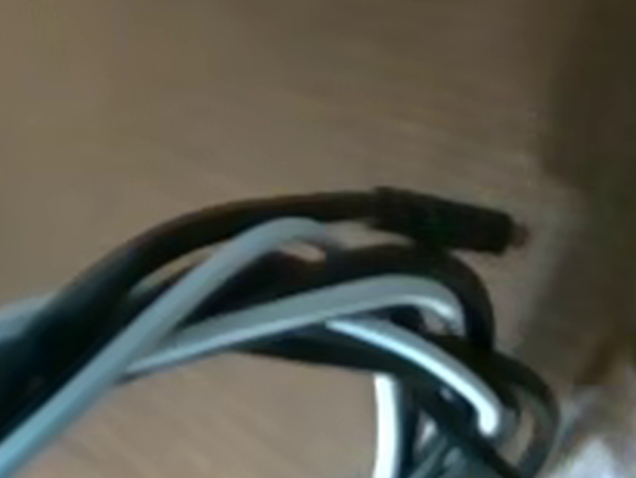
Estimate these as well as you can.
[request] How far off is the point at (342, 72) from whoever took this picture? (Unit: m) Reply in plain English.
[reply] Relative to the camera, the point at (342, 72) sits at a depth of 0.215 m.
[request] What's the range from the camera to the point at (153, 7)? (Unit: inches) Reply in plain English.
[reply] The point at (153, 7) appears at a camera distance of 10.1 in.
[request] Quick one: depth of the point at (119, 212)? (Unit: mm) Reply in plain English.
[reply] From where the picture was taken, the point at (119, 212) is about 281 mm away.
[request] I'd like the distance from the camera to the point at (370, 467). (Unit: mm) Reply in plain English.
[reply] The point at (370, 467) appears at a camera distance of 228 mm.
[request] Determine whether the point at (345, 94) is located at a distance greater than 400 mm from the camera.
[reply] no
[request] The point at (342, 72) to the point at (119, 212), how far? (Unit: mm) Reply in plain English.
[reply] Straight-line distance, the point at (342, 72) to the point at (119, 212): 94 mm.
